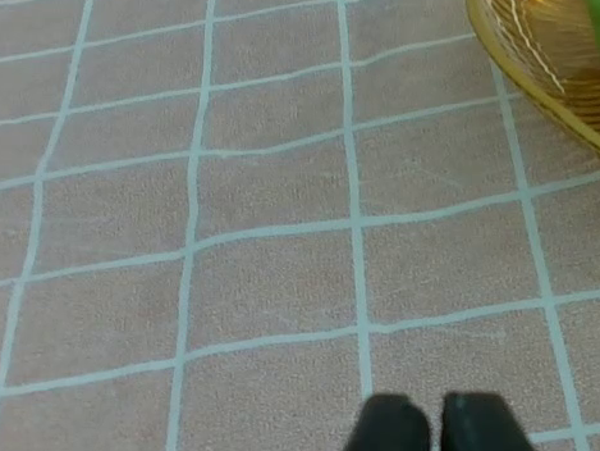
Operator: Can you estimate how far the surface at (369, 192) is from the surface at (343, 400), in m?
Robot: 0.07 meters
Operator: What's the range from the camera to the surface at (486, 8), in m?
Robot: 0.33 meters
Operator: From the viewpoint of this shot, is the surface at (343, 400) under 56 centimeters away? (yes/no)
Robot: yes
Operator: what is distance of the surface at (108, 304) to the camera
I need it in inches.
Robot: 13 inches
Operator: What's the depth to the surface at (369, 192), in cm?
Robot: 33 centimeters
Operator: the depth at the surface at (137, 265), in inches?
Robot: 13 inches
